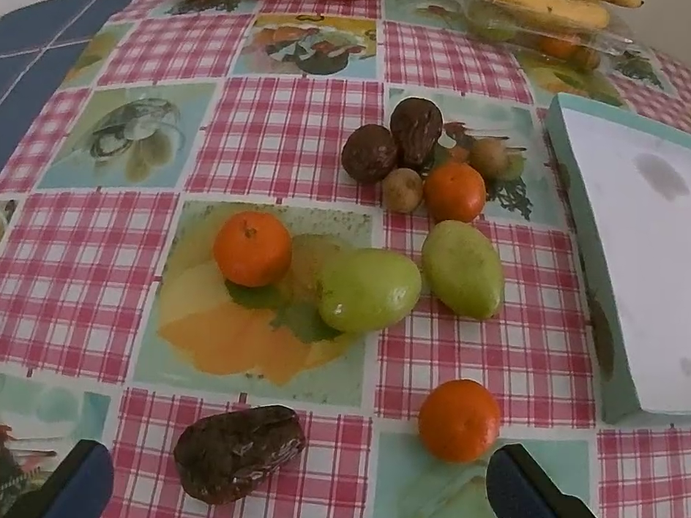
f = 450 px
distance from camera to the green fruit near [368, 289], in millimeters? 194 millimeters
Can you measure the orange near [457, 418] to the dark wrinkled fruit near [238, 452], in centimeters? 8.9 centimeters
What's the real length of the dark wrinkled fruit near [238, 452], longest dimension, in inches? 2.2 inches
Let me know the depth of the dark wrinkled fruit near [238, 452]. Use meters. 0.168 meters
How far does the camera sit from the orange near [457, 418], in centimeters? 17.0 centimeters
